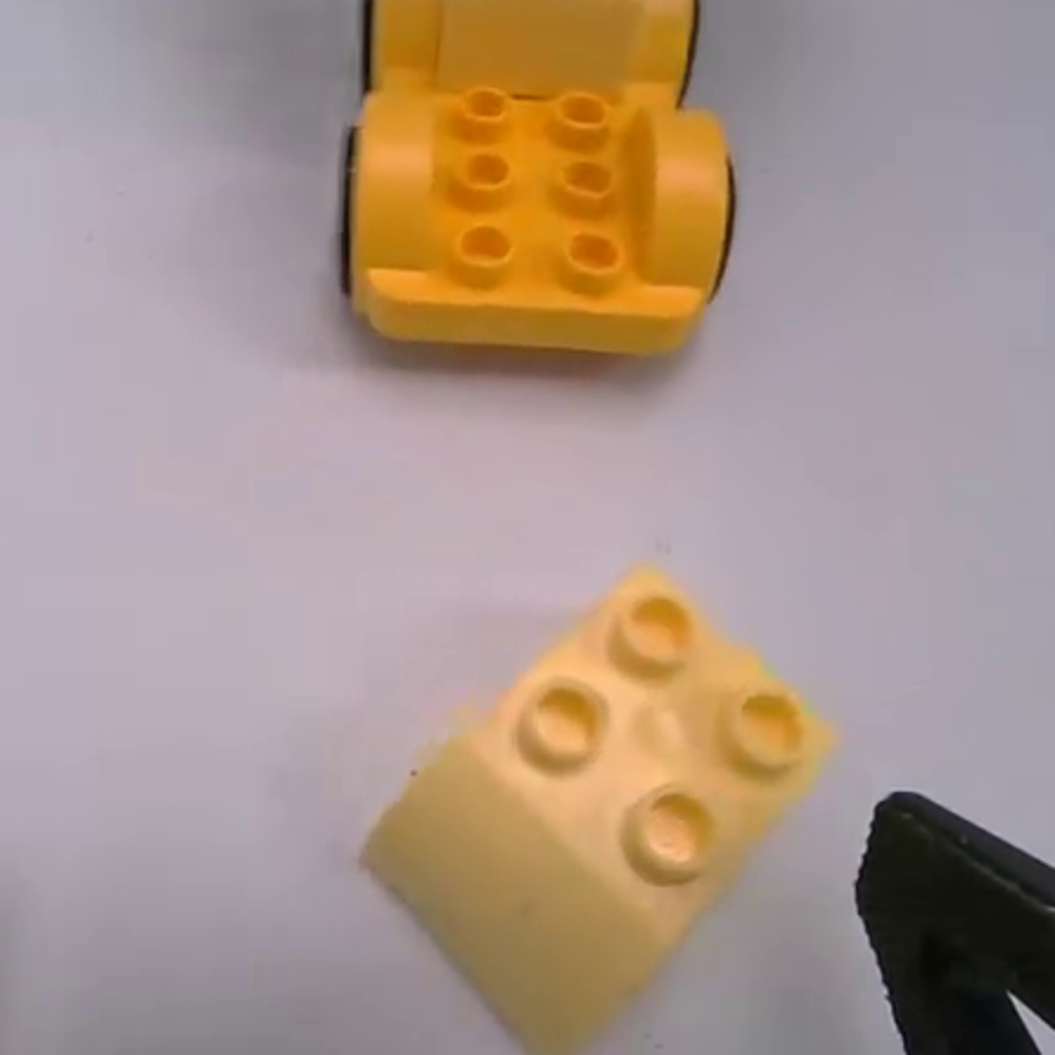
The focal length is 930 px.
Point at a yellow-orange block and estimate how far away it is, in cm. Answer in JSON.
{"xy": [560, 842], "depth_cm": 10.2}
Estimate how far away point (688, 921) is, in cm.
10.0
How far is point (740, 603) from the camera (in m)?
0.14
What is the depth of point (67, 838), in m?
0.12
